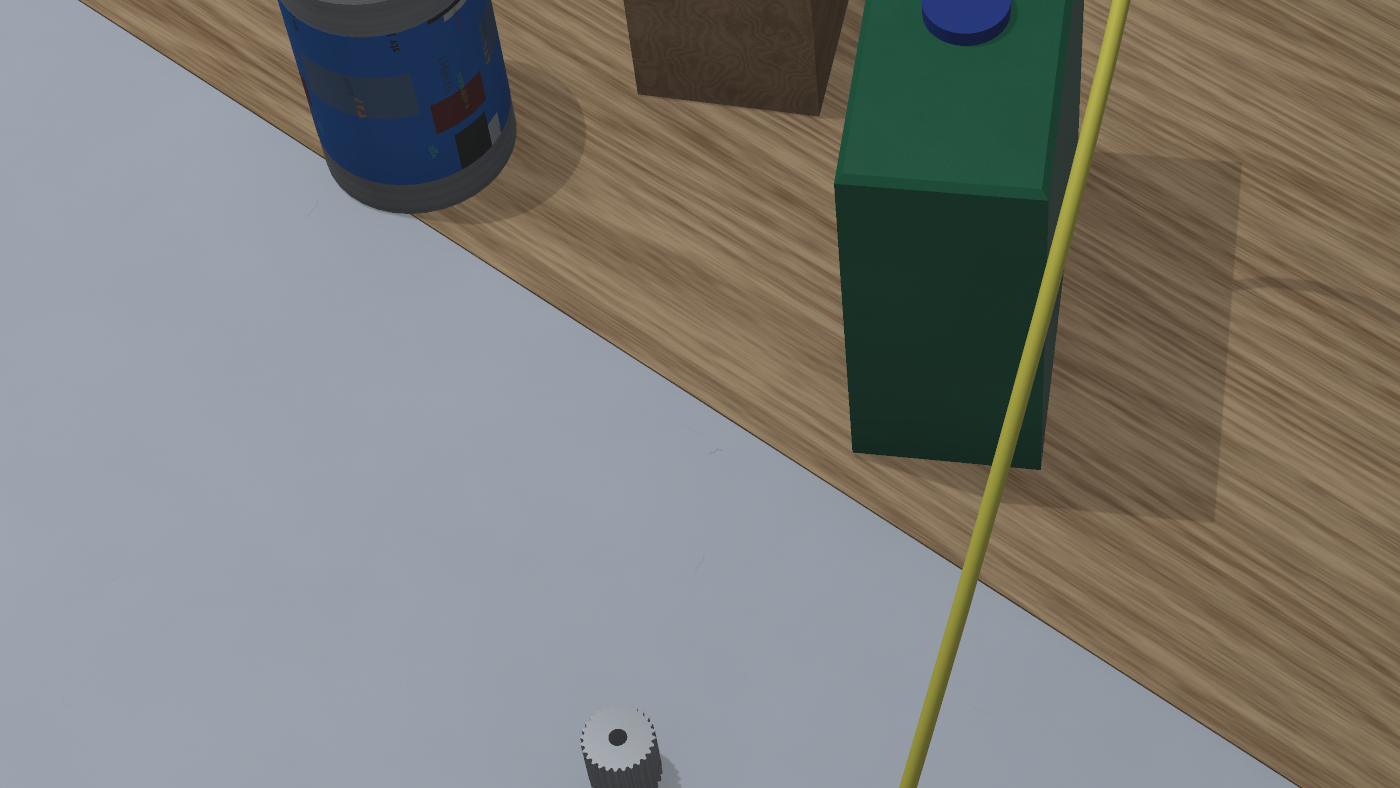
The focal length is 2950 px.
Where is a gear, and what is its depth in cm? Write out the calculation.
Position in the image: (621, 749)
Edge pixels: (581, 746), (657, 746)
Apparent size = 657 - 581 = 76 px
True size ≈ 2.1 cm
Distance from the camera = focal length × true size / apparent size = 2950 × 2.1 / 76 = 81.5 cm
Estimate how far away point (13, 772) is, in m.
0.834
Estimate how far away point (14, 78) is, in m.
0.979
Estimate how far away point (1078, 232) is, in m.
0.908
